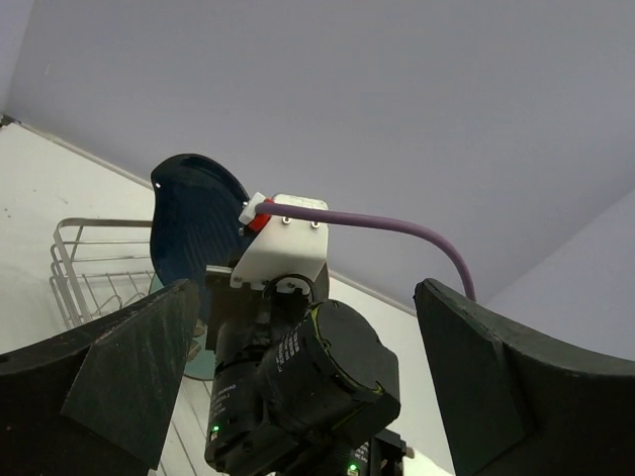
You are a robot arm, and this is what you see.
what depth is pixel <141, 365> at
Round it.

The camera is 0.10m from pixel <141, 365>.

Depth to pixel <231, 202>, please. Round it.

The depth is 0.41m.

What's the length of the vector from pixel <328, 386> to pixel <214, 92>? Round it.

The distance is about 0.64m.

